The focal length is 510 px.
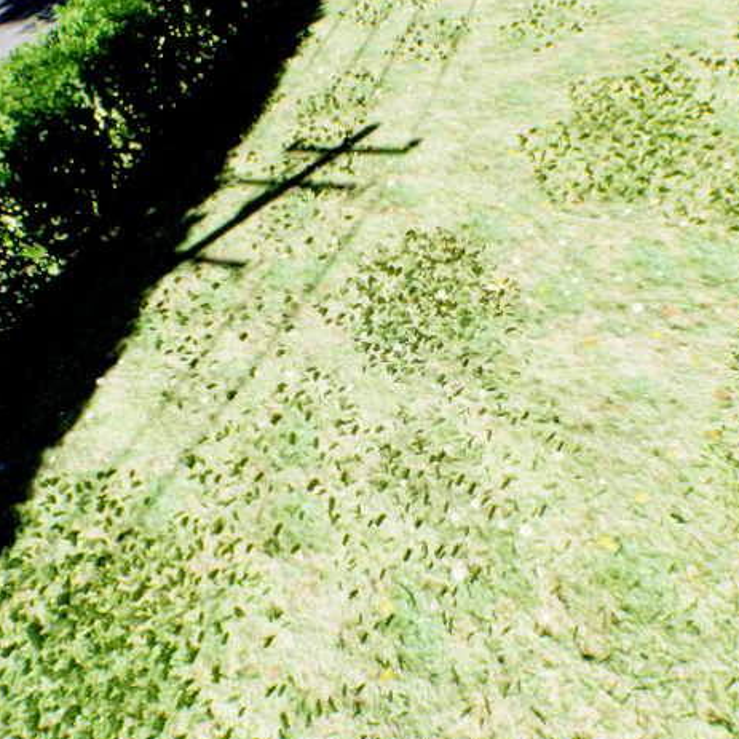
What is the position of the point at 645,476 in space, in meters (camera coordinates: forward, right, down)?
(3.61, 2.02, 0.78)

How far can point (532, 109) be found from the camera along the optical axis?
639cm

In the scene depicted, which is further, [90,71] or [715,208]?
[90,71]

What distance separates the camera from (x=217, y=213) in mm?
7265

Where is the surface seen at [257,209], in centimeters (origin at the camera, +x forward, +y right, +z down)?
(701, -149, -218)

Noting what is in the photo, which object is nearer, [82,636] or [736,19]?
[82,636]

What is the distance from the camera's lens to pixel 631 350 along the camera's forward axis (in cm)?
417

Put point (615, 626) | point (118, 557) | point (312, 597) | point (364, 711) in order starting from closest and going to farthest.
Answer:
point (615, 626), point (364, 711), point (312, 597), point (118, 557)

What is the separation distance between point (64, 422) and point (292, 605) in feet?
11.7

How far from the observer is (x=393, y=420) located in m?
4.55

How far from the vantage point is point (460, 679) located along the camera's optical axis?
334 cm

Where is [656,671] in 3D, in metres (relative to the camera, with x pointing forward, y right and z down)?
(3.02, 1.74, 1.81)

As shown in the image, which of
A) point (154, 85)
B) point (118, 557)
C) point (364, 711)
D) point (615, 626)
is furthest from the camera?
point (154, 85)

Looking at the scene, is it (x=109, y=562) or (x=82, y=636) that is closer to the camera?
(x=82, y=636)

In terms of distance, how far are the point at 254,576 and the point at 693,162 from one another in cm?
581

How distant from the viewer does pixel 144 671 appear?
4.02m

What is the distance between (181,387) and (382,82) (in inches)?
224

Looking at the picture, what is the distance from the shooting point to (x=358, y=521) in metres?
4.15

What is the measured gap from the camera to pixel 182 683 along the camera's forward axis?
385 cm

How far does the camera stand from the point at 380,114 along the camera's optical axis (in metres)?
7.43

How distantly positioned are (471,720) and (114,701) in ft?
8.60

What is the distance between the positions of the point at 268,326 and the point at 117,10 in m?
5.70

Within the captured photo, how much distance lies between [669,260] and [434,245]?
2.31m
